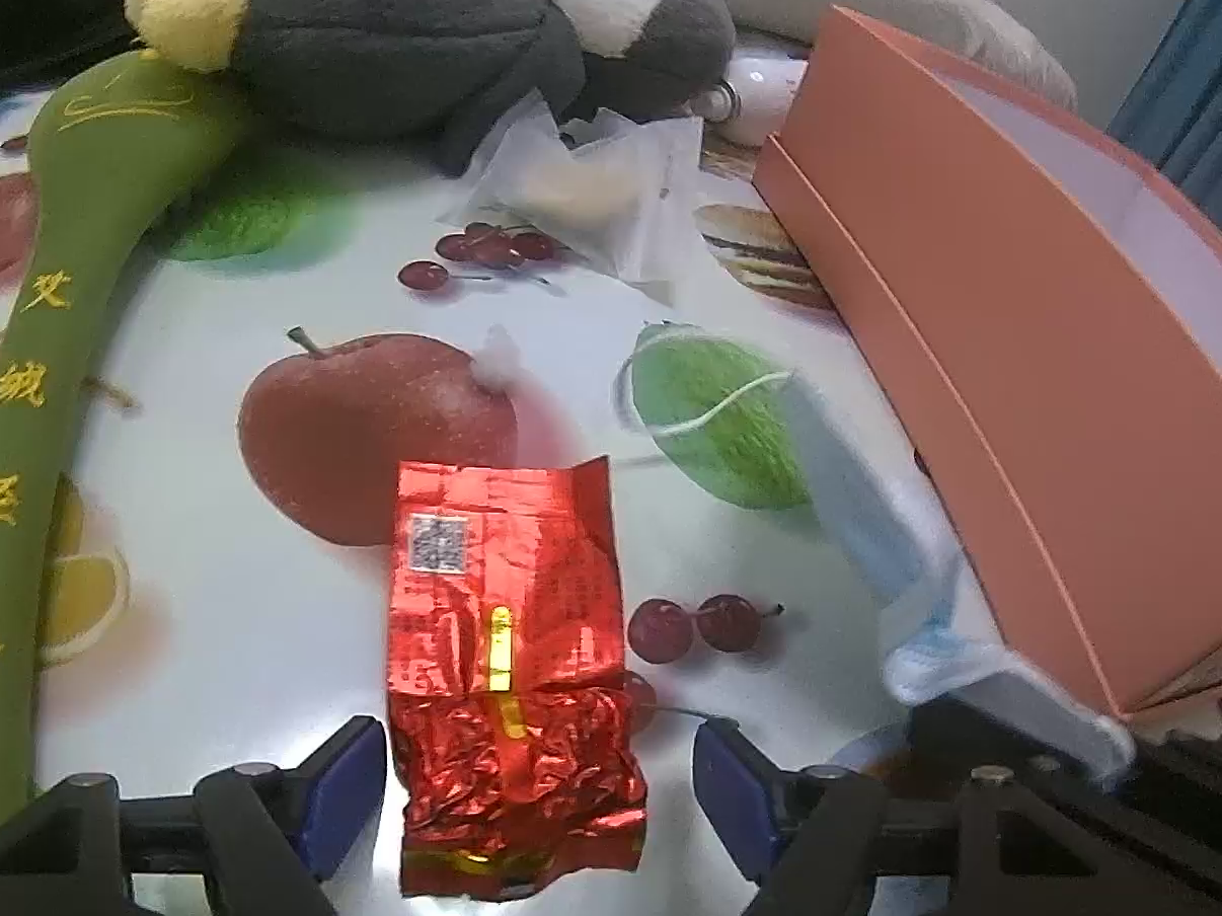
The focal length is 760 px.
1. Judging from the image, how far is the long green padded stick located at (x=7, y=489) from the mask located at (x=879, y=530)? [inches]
about 8.1 inches
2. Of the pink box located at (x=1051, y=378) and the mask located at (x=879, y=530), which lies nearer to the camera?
the mask
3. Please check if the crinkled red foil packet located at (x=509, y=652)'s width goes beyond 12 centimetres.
no
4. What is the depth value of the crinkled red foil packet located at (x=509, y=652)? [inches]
about 6.6 inches
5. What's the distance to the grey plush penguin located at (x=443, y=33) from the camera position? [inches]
about 9.8 inches
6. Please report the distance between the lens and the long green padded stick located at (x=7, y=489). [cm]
about 15.1 centimetres
